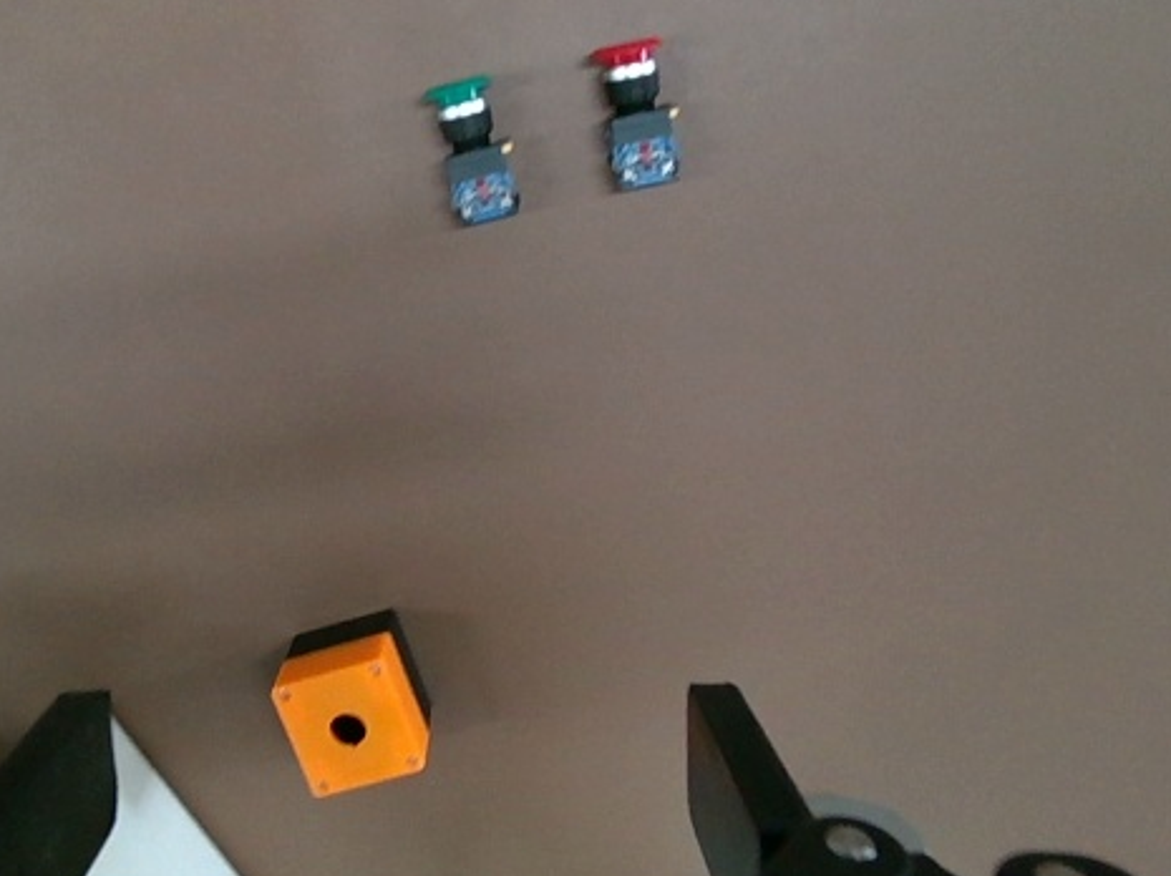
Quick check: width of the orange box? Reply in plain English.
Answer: It measures about 87 mm.
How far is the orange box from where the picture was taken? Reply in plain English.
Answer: That's 585 mm.
